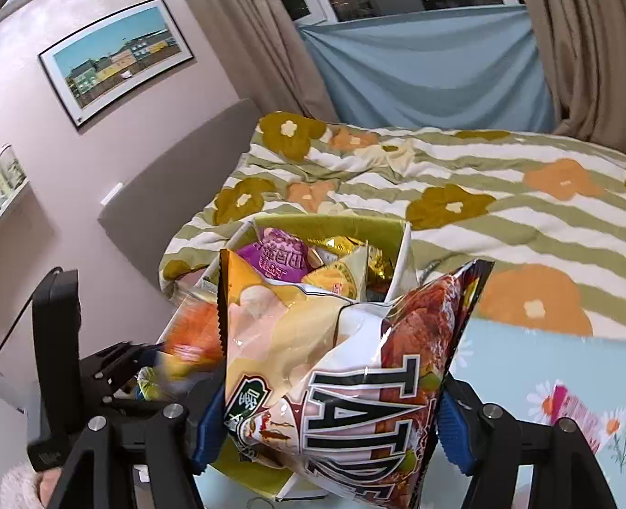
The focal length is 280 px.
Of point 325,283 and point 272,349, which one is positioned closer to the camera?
point 272,349

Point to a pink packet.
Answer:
(570, 409)

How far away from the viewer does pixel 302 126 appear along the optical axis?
1.095 meters

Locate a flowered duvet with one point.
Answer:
[469,188]

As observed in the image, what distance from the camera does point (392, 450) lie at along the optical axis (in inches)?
2.64

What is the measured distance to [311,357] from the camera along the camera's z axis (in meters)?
0.084

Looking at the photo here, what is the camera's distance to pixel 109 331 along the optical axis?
104.0 centimetres

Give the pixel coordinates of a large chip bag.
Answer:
[353,359]

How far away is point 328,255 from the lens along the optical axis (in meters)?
0.290

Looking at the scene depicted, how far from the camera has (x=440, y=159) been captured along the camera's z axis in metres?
0.889

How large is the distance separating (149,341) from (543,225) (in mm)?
1627

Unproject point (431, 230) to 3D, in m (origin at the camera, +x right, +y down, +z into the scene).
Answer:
(0.288, -0.062, 0.649)

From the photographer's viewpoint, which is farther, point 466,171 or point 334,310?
point 466,171

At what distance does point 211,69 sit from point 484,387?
5.837 feet

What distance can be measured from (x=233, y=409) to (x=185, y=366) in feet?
0.454

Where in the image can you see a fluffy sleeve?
(12, 497)

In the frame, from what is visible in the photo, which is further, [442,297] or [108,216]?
[108,216]

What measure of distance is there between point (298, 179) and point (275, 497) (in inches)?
43.87

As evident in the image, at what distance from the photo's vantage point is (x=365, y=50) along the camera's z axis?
1.143 meters

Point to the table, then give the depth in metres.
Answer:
(561, 359), 0.212 metres

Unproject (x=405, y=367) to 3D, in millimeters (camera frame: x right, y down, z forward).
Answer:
(26, 32, 73)

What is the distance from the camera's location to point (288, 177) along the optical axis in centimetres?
114.3
